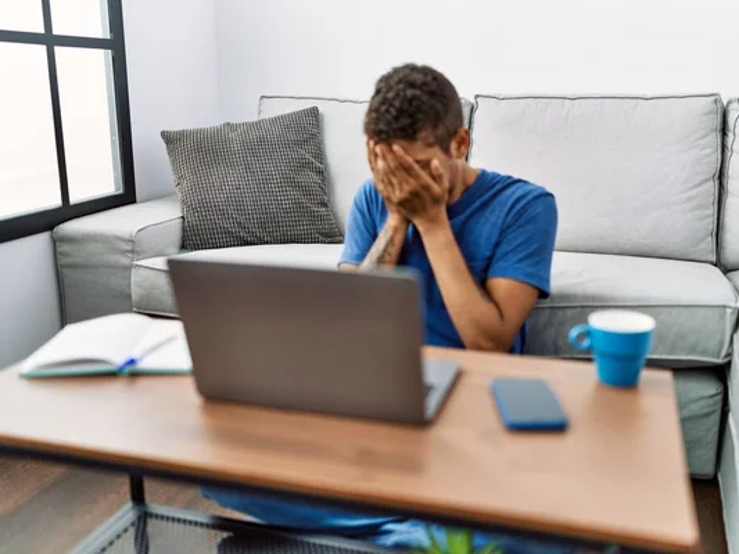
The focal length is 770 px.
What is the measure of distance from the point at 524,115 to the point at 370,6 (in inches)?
32.7

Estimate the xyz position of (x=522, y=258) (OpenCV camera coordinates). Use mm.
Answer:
(260, -32, 1300)

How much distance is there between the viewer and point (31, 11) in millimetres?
2284

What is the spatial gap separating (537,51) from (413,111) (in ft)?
5.34

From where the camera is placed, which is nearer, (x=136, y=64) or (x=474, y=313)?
(x=474, y=313)

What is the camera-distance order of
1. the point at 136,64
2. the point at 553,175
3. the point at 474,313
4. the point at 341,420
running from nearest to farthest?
the point at 341,420 < the point at 474,313 < the point at 553,175 < the point at 136,64

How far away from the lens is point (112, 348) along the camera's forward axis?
1.10 meters

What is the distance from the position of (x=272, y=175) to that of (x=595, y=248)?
1.01 metres

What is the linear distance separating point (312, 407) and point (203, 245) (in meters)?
1.53

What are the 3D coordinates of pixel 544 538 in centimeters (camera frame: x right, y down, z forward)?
(16, 24, 71)

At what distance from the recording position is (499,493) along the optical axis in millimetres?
742

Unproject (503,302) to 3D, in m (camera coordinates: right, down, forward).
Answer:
(0.23, 0.04, 1.29)

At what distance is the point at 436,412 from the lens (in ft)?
2.99

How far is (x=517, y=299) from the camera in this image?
4.24 ft

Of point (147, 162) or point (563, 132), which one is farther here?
point (147, 162)

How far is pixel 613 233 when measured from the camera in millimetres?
2181

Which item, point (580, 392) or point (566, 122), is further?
point (566, 122)

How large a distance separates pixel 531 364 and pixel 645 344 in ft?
0.53

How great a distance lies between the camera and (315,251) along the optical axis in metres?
2.23

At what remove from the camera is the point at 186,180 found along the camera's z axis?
2.39m

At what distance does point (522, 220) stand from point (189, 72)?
1.99 m

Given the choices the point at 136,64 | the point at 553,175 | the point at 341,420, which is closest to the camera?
the point at 341,420

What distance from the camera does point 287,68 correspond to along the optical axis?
2955 millimetres
